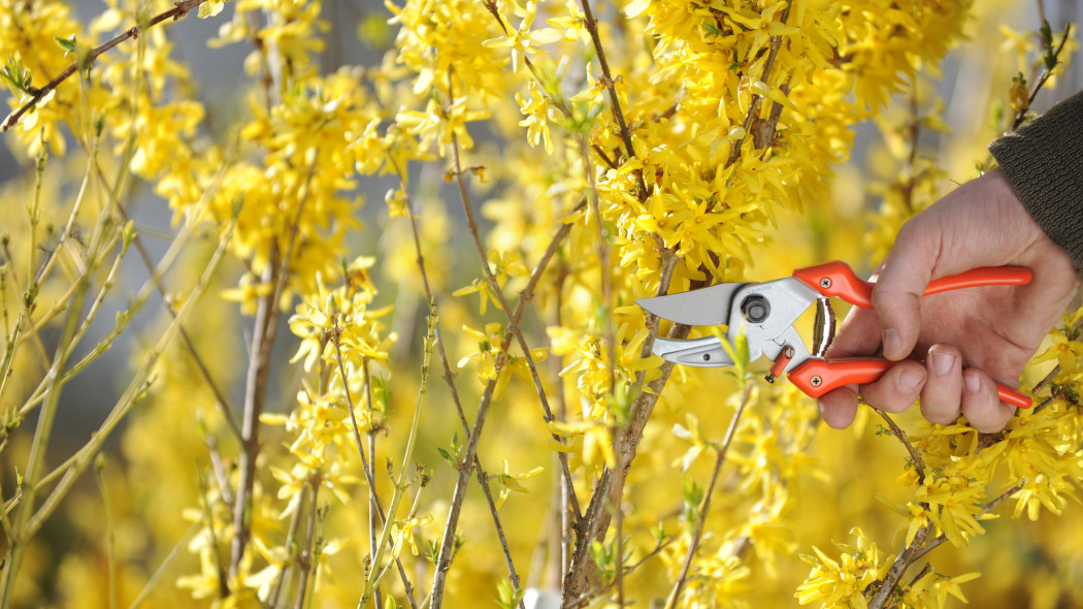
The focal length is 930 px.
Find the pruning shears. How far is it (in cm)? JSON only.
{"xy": [785, 309], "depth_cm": 48.5}
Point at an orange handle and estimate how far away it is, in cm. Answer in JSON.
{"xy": [862, 375], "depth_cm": 49.5}
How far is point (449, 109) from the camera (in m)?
0.51
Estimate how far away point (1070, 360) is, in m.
0.47
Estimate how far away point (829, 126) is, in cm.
57.0
